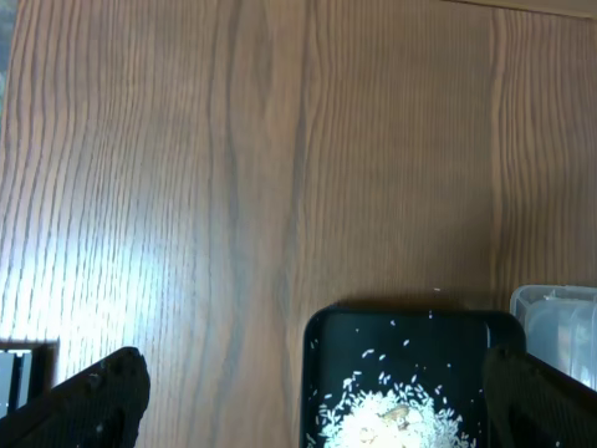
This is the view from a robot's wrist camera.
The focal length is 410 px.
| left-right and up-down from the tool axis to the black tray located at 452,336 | right by 13cm, down by 18cm |
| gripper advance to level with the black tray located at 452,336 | 22cm |
